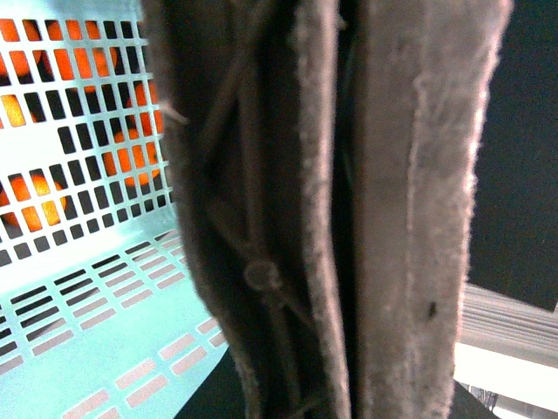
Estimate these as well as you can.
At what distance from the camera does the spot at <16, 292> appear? 27.2 centimetres
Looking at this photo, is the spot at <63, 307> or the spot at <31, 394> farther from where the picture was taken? the spot at <63, 307>
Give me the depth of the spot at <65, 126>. 26.2 centimetres
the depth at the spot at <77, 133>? 27.0 centimetres
